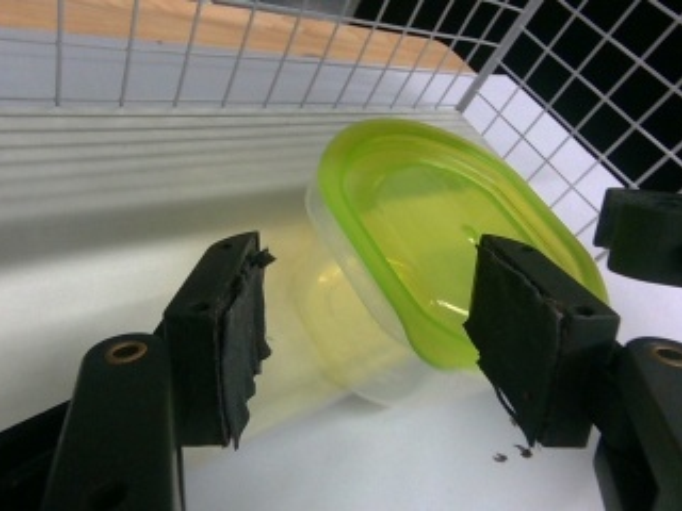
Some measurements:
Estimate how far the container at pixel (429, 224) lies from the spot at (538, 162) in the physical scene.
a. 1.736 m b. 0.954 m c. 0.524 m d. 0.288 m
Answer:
d
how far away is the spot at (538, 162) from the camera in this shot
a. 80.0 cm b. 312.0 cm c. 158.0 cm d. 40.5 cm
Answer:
d
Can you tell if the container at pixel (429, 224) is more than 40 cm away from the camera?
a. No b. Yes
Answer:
a
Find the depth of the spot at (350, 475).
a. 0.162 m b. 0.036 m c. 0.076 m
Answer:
a
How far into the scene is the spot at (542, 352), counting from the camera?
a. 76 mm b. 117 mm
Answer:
a
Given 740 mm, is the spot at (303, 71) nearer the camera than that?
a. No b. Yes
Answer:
b
